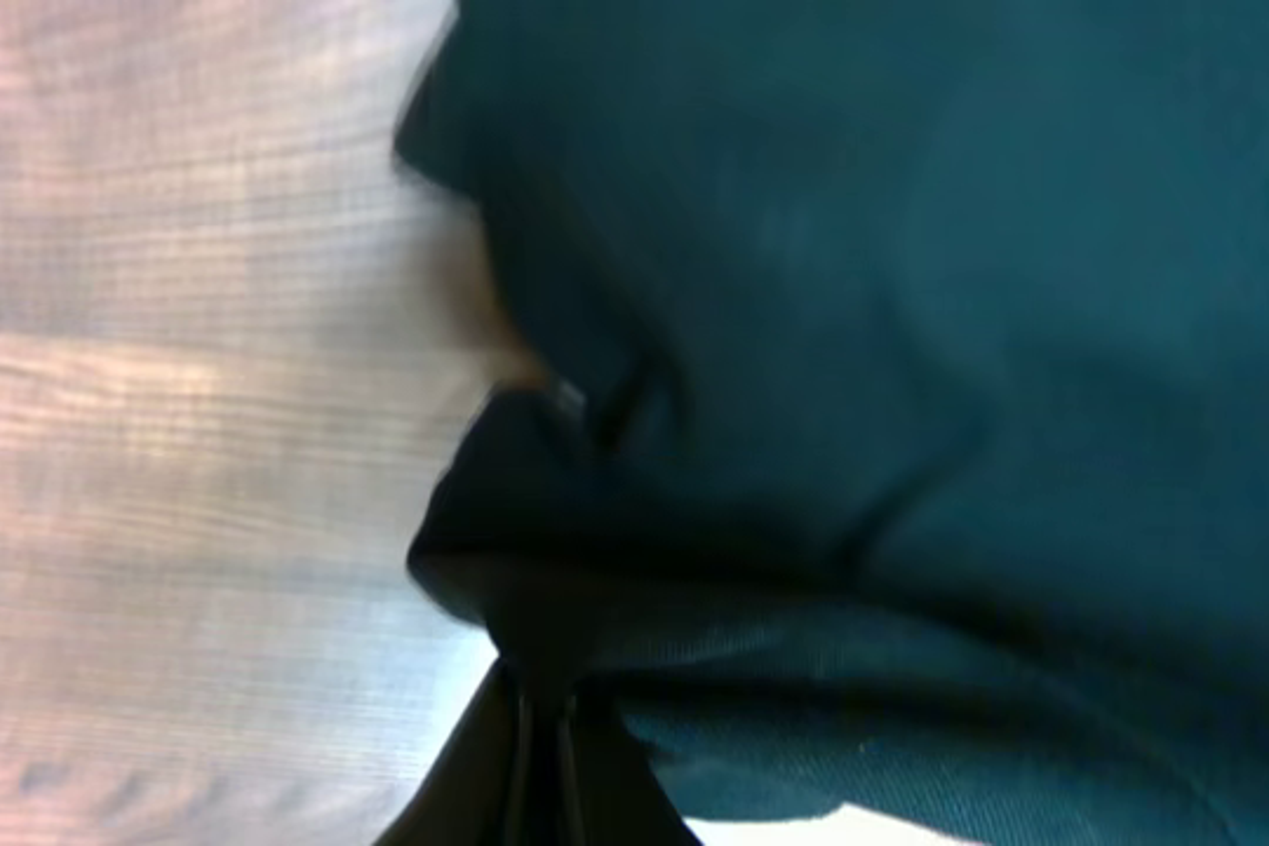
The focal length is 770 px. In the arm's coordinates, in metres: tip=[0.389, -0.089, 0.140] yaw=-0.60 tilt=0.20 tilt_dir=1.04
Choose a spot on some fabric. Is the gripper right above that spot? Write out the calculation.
Fabric: at (891, 233)
Where the gripper would land: (552, 415)
Error right in the image ~ 0.093 m
Error up in the image ~ 0.055 m
Image right, in the arm's axes = (cos(yaw), sin(yaw)) = (cos(-0.60), sin(-0.60)) = (0.825, -0.565)
Image up, in the arm's axes = (-sin(yaw), cos(yaw)) = (0.565, 0.825)
Move = error right * image right + error up * image up = 0.093 * (0.825, -0.565) + 0.055 * (0.565, 0.825) = (0.108, -0.007) m
New position = tip + move = (0.389, -0.089) + (0.108, -0.007) = (0.497, -0.096) m
Distance to move = sqrt(0.108**2 + (-0.007)**2) = 0.108 m
Lined up (within 0.02 m)? 0.108 >= 0.02, so no
